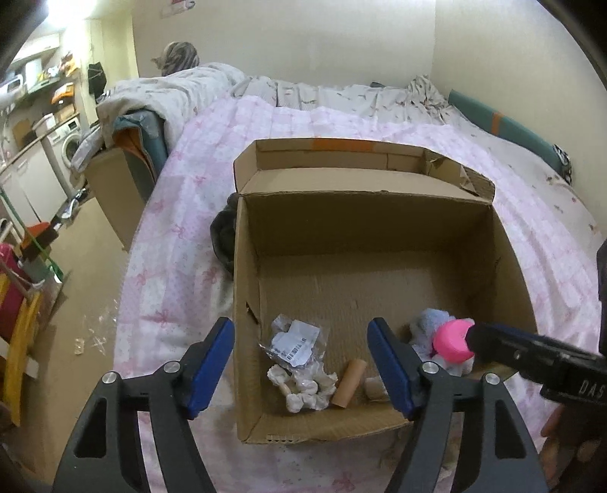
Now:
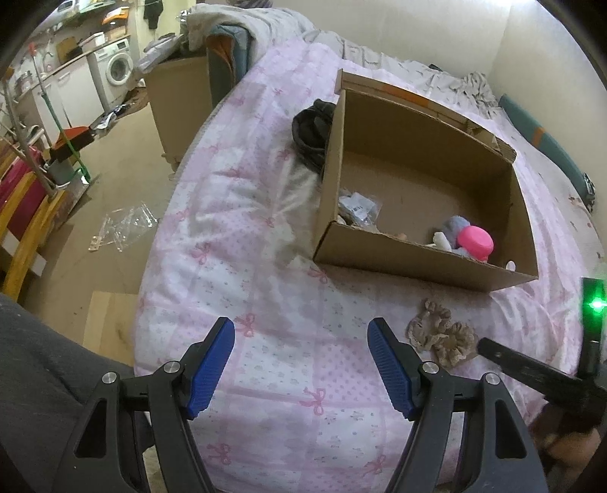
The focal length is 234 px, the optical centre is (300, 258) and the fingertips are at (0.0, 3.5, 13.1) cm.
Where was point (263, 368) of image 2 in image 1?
out of view
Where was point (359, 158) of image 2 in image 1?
[293, 262]
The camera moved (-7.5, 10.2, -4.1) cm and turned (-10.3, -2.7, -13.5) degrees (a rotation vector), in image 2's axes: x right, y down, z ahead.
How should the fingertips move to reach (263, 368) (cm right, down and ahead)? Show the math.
Same point in image 1: out of view, so can't triangulate
Estimated depth: about 18.2 cm
Right of the camera: about -3.2 cm
Down from the camera: about 9.4 cm
Offset = (right, down, depth) - fingertips = (-3.2, 9.4, 18.2) - (0.0, 3.5, 13.1) = (-3.2, 5.9, 5.1) cm
Between the fingers? no
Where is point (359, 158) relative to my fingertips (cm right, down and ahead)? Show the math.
Same point in image 1: (293, 262)
Lens distortion: too large to triangulate
Estimated depth: about 31.0 cm
Right of the camera: about 8.4 cm
Down from the camera: about -14.5 cm
Offset = (right, down, depth) - fingertips = (8.4, -14.5, 31.0) - (0.0, 3.5, 13.1) = (8.4, -18.0, 17.9) cm
Between the fingers? no
